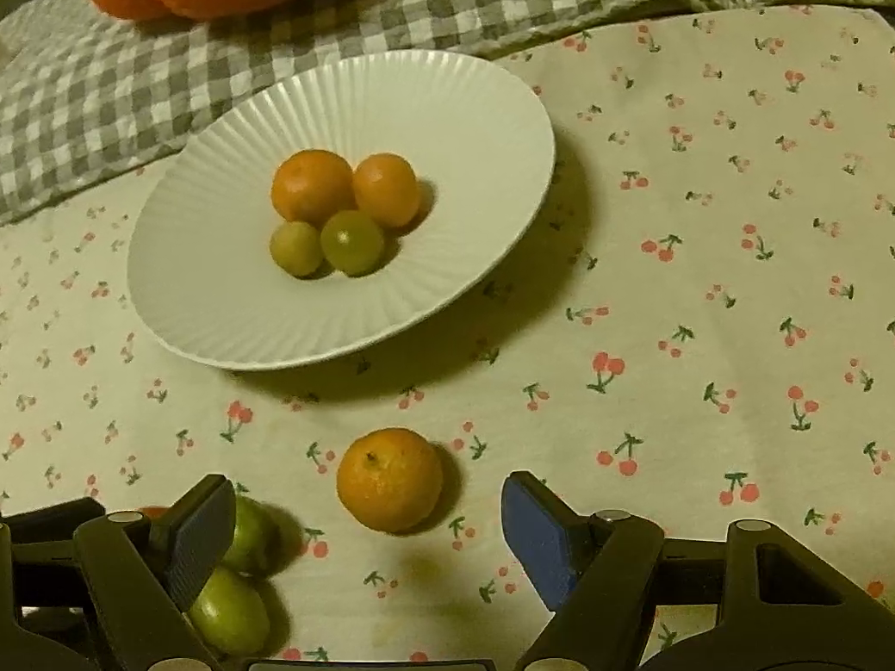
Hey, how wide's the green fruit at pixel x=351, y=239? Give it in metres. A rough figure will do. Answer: About 0.03 metres
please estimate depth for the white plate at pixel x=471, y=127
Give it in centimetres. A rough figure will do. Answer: About 30 centimetres
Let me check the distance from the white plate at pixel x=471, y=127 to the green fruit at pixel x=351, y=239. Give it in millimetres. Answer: About 85 millimetres
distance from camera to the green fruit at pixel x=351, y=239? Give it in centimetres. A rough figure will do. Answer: About 28 centimetres
